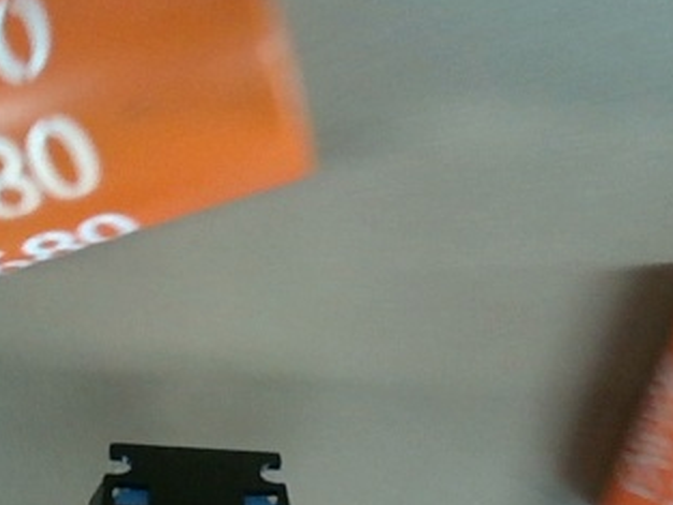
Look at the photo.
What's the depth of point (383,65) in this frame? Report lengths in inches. I'd say 6.3 in.
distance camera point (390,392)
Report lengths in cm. Maybe 19.4 cm.
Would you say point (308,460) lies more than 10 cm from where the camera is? Yes
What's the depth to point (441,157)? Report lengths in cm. That's 17.0 cm.
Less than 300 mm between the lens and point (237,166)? Yes
